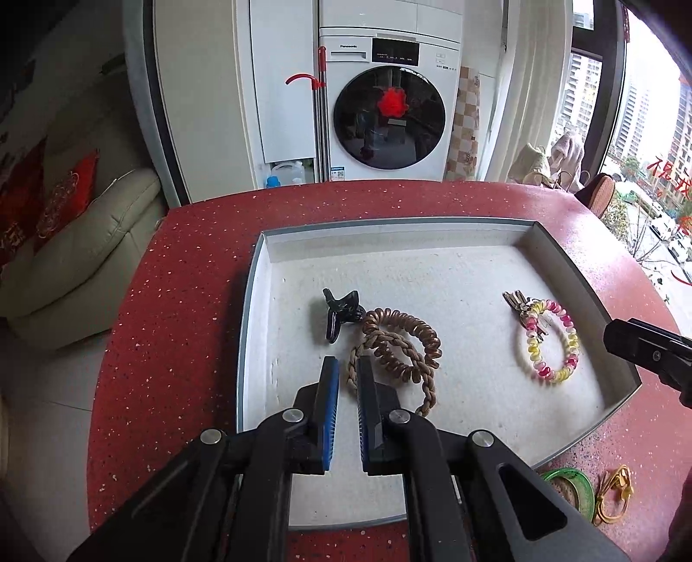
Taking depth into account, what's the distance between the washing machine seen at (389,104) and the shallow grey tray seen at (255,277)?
about 107.7 centimetres
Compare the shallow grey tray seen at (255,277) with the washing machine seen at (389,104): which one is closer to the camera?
the shallow grey tray
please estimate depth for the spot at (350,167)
about 110.6 centimetres
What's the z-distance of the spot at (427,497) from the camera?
about 4.6 centimetres
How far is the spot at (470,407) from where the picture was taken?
about 14.8 centimetres
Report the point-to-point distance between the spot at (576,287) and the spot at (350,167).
about 109.9 centimetres
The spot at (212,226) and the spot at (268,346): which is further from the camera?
the spot at (212,226)
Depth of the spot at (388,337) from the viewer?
about 16.4 centimetres
